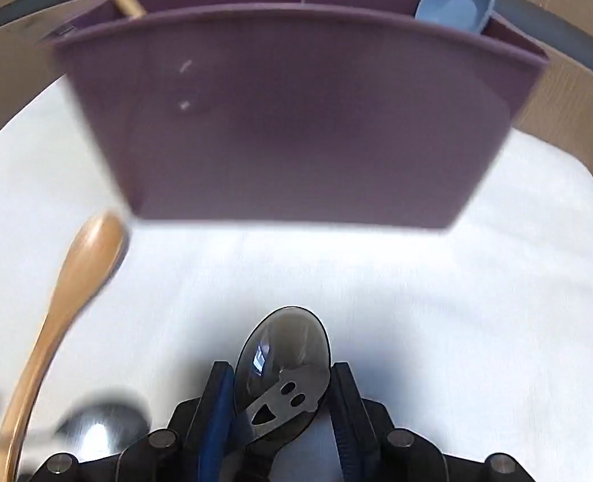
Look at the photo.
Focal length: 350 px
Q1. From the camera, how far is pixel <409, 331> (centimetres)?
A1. 13.6

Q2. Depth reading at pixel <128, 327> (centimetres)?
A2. 13.2

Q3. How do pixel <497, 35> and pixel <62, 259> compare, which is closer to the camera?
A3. pixel <497, 35>

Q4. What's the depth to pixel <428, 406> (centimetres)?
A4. 11.7

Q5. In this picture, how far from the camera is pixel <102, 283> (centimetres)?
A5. 14.2

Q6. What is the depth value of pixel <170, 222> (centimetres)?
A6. 16.8

